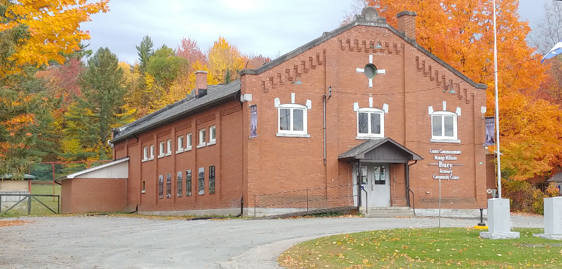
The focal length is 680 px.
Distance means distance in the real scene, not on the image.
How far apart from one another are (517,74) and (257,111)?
725 inches

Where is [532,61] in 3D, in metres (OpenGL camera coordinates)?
(14.88, 4.34, -40.22)

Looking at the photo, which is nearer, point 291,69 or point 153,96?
point 291,69

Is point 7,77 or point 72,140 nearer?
point 7,77

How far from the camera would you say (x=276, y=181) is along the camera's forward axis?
30844 mm

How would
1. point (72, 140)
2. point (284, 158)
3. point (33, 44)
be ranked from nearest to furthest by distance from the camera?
point (33, 44) < point (284, 158) < point (72, 140)

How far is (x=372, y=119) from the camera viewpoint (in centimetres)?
3319

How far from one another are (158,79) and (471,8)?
42.9 meters

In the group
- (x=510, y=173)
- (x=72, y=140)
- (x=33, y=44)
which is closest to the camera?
(x=33, y=44)

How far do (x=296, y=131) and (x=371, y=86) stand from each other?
4650 millimetres

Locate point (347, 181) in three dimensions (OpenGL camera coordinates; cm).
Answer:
(311, -221, -3195)

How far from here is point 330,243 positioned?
17500 millimetres

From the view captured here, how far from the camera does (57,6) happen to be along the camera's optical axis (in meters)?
17.5

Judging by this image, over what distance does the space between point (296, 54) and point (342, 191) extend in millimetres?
6763

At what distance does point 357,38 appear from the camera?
1297 inches

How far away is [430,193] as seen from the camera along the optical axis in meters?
33.4

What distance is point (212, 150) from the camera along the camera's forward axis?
34531 mm

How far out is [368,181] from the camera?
32531 mm

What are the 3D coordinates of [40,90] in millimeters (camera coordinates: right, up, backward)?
(-8755, 1591, -24750)

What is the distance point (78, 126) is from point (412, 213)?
137 feet

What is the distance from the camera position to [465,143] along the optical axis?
34469 mm

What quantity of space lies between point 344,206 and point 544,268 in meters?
18.6

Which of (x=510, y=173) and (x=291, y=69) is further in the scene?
(x=510, y=173)
